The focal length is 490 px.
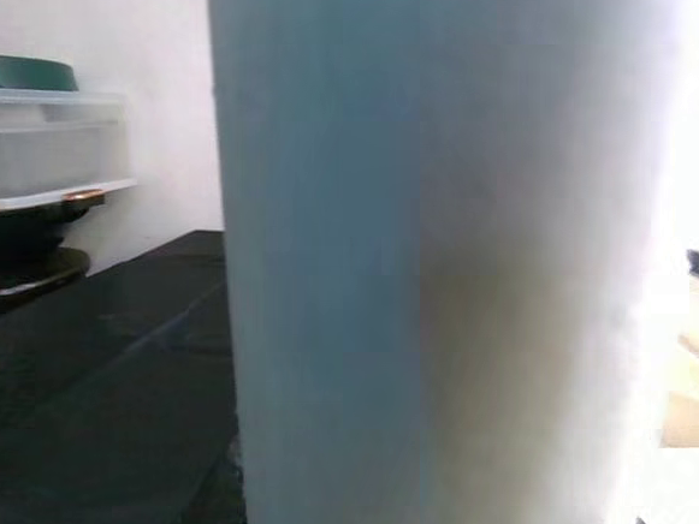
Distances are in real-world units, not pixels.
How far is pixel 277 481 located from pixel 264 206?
3.2cm

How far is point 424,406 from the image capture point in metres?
0.048

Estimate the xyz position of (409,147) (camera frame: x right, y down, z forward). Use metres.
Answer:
(0.006, -0.011, 0.045)

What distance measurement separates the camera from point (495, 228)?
1.73 inches

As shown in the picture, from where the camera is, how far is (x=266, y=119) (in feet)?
0.162

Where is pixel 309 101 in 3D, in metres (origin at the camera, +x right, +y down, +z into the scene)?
(-0.004, -0.015, 0.046)

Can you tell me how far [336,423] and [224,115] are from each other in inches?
1.42

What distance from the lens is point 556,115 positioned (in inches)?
1.65

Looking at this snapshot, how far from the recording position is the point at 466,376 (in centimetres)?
4.7

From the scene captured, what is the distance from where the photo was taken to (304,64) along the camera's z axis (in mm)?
45

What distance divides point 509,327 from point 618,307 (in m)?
0.012

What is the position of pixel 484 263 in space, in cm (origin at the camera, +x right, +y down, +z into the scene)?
(1.2, 0.0, 4.5)

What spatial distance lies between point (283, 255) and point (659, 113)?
0.125ft

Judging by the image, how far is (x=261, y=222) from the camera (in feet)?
0.176

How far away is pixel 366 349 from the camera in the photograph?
0.166 ft

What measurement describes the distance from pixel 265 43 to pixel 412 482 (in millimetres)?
47

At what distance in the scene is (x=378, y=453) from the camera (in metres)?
0.051
